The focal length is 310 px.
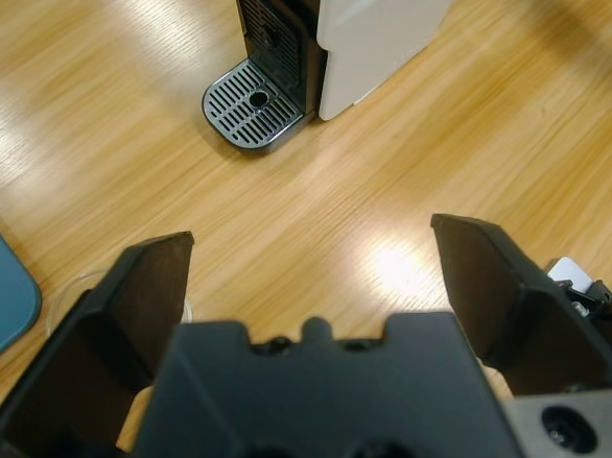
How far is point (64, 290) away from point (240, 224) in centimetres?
17.1

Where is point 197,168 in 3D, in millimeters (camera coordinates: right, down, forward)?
(-110, -61, 322)

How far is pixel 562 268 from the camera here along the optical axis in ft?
1.021

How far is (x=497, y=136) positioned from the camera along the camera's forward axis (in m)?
0.359

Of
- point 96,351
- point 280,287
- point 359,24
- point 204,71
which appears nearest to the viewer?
point 96,351

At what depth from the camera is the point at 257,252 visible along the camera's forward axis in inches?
11.97

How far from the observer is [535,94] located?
37.9 centimetres

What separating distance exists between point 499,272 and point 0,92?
47.0 centimetres

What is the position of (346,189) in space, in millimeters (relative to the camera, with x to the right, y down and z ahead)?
(42, -41, 329)

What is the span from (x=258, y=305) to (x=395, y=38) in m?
0.281

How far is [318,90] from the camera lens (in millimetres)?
296

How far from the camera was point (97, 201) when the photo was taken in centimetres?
30.4

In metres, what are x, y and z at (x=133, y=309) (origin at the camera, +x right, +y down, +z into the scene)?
(-0.046, 0.021, 0.081)

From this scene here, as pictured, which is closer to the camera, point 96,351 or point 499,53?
point 96,351

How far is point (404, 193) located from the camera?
33.2cm

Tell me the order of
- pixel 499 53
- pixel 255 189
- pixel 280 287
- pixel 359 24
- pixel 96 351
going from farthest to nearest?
pixel 499 53 → pixel 255 189 → pixel 280 287 → pixel 359 24 → pixel 96 351

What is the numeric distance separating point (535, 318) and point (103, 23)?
46.7 cm

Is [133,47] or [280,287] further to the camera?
[133,47]

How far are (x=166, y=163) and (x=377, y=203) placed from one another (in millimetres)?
219

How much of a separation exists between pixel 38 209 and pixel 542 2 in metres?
0.645

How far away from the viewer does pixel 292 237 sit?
0.311 m

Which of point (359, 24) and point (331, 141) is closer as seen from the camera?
point (359, 24)

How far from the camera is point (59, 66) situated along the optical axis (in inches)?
13.32
